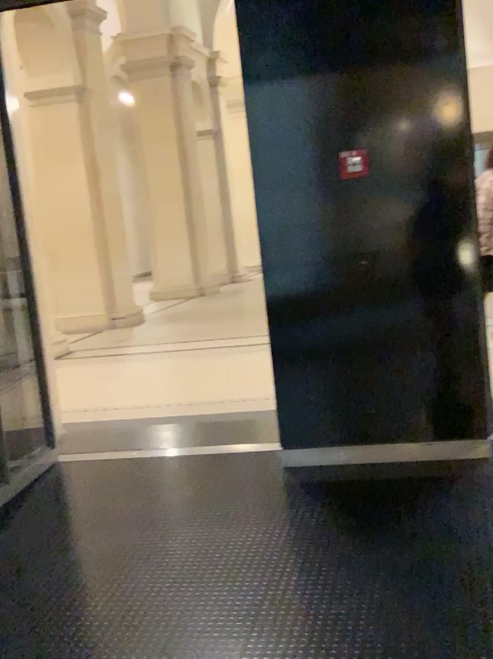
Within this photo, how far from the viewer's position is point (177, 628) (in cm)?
304

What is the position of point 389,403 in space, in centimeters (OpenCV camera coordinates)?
(70, 36, 439)

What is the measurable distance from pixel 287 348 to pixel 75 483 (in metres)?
1.26

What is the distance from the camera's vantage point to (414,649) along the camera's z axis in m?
2.73

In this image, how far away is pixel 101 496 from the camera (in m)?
4.33

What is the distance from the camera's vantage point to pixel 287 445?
456 cm

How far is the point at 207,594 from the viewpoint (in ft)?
10.7

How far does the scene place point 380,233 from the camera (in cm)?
429

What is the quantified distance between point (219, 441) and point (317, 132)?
178 cm

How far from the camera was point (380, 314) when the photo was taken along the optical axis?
435 cm

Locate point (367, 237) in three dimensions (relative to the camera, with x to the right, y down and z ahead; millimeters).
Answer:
(585, -439, 4322)

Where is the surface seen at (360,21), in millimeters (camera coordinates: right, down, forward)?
(526, -1427, 4177)

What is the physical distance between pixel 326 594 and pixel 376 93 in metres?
2.31

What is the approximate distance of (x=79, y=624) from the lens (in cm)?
317

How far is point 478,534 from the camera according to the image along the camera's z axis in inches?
137
